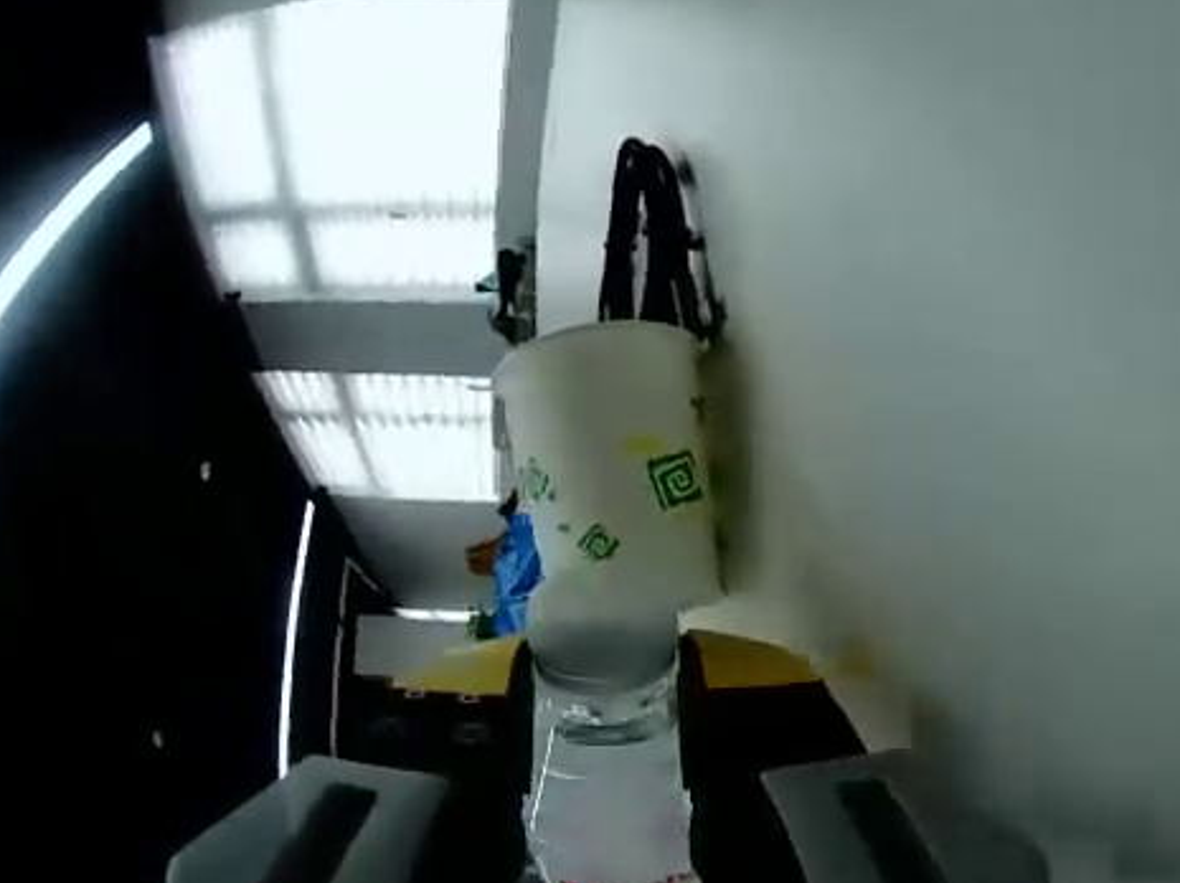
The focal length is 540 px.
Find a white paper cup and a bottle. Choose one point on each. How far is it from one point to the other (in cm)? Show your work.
White paper cup: at (602, 397), depth ≈ 15.6 cm
Bottle: at (630, 676), depth ≈ 10.1 cm
Offset in the image plane ≈ 5.8 cm
Depth offset = 15.6 - 10.1 = 5.5 cm
Total distance = √(offset in the image plane² + depth offset²) = √(5.8² + 5.5²) = 8.0 cm
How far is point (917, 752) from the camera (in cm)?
7.6
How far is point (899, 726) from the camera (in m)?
0.084
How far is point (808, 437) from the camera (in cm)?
13.4
